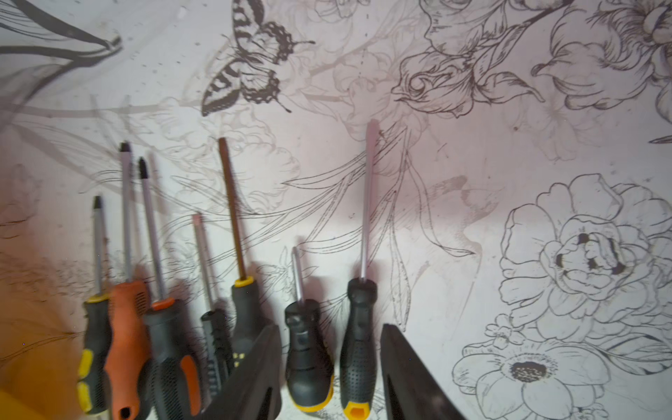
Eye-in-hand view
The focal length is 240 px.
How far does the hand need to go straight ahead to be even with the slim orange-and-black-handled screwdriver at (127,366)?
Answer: That'd be 40 mm.
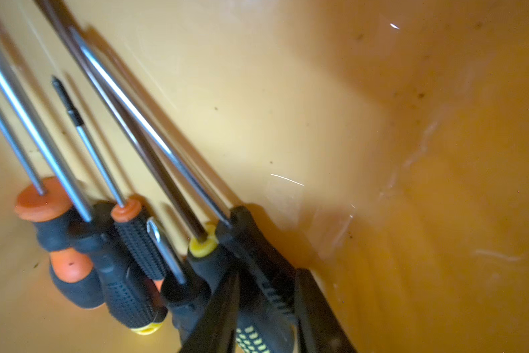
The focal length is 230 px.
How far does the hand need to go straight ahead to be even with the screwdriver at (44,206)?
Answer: That'd be 12 mm.
